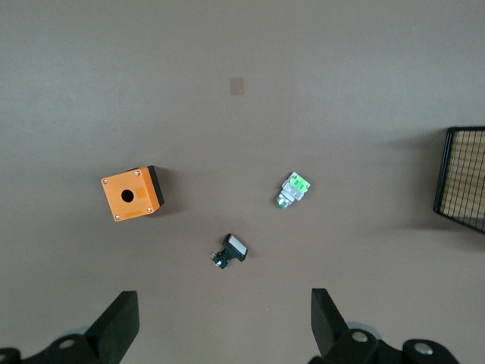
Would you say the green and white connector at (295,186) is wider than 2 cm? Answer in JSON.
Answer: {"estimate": true}
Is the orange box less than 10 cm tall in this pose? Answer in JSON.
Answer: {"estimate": true}
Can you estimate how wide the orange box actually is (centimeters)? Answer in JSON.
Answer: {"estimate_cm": 8.9}
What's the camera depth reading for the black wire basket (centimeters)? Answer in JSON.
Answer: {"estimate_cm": 50.4}
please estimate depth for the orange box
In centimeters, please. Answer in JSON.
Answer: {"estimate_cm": 48.8}
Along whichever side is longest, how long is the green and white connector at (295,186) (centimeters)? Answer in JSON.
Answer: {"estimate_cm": 6.4}
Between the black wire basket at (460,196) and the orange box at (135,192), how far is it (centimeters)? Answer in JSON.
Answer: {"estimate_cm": 55.6}
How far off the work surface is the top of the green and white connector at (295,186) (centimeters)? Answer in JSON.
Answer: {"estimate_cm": 2.7}
